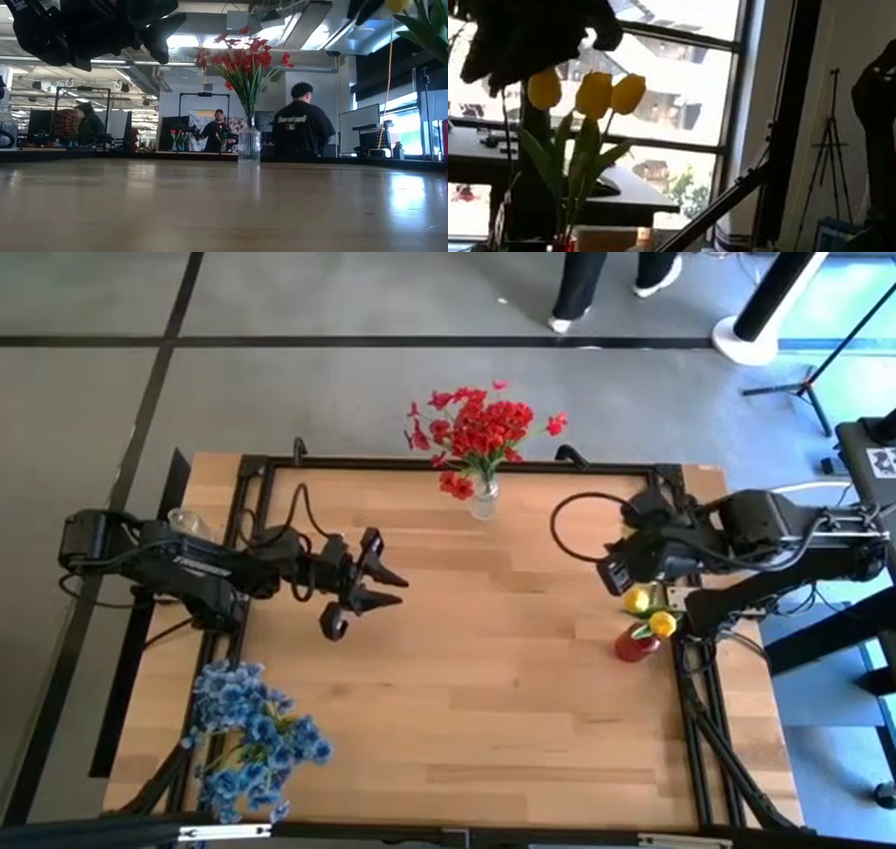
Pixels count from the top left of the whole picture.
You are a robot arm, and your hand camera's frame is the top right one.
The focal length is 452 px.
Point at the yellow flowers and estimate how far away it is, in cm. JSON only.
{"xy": [586, 93], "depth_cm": 46.9}
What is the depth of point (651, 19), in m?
3.33
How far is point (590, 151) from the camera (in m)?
0.49
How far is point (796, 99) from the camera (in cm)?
67.0
